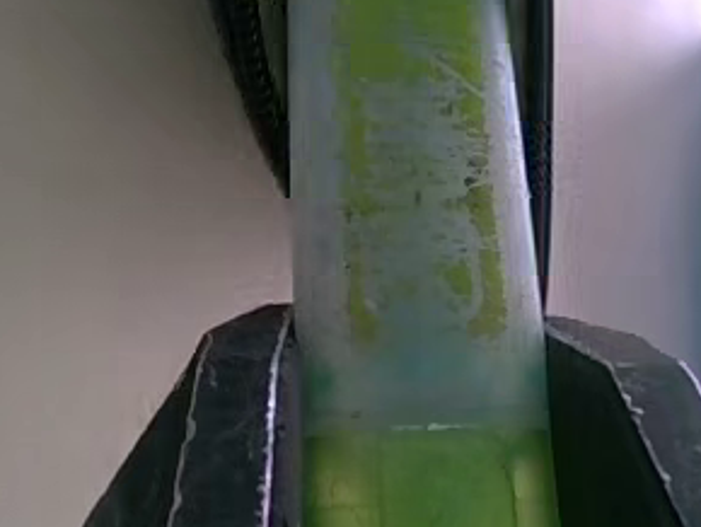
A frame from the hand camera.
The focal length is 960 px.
What's the depth to the spot at (433, 504)? Use m. Digits only.
0.083
Tell me which of the spot at (233, 433) and the spot at (675, 47) sits nearer to the lens.
spot at (233, 433)
depth check: the spot at (535, 15) vs the spot at (358, 329), which is farther
spot at (535, 15)
Camera distance of the spot at (392, 395)? Use m. Digits only.
0.085
Estimate the real-world distance between the spot at (358, 329) and the spot at (535, 15). Use m. Digits only.
0.050
